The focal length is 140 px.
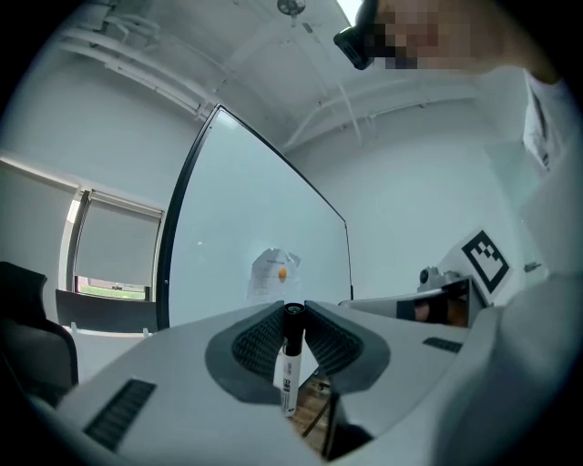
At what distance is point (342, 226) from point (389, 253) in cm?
68.3

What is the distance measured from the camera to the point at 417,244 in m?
1.11

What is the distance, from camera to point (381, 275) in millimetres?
1249

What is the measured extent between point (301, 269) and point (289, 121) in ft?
8.56

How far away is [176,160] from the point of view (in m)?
1.06

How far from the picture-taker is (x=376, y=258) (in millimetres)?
1312

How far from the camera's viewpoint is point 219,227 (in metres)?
0.26

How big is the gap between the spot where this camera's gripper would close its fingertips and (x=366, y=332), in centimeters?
6.1

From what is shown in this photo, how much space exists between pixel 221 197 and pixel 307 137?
2399mm

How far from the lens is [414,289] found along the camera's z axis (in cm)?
103.4

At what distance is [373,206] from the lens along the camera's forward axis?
1457mm

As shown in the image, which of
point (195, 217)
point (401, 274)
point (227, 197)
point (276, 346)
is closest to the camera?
point (276, 346)

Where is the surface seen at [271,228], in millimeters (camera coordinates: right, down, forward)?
(-62, -13, 385)

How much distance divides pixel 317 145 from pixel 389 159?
1.24 meters

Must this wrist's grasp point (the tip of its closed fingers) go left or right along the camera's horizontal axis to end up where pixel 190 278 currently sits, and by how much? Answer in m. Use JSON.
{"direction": "left", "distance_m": 0.181}

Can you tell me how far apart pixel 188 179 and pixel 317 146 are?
250.4 cm

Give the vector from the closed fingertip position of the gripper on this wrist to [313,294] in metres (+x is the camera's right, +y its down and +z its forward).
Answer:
(0.076, 0.191, 0.411)

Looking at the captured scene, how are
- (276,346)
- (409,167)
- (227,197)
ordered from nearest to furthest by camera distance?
(276,346) → (227,197) → (409,167)

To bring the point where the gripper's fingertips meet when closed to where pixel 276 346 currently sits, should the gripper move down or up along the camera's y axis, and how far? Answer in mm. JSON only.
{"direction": "down", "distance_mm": 36}

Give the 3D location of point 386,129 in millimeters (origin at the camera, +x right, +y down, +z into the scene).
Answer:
(1410, -1568, 1534)

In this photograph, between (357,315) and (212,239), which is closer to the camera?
(357,315)

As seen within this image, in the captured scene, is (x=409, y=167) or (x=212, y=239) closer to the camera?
(x=212, y=239)

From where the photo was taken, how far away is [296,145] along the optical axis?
2.19 m

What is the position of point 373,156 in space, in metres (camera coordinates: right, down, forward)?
(1.099, -1.067, 1.585)

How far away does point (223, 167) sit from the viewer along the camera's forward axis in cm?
28.2

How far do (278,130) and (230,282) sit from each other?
8.979ft

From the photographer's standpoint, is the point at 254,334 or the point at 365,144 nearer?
the point at 254,334
